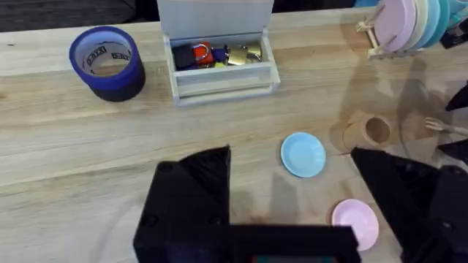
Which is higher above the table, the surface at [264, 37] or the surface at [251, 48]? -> It's the surface at [264, 37].
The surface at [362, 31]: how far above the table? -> Its height is 0 mm.
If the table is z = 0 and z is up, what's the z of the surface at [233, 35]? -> It's 43 mm up.
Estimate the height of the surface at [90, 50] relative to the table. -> It's 49 mm up.
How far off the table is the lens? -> The camera is at 433 mm.
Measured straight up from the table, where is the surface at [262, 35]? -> Its height is 43 mm.
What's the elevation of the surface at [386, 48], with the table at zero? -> It's 31 mm up.
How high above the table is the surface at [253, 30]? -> It's 51 mm up.
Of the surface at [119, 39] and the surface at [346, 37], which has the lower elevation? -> The surface at [346, 37] is lower.
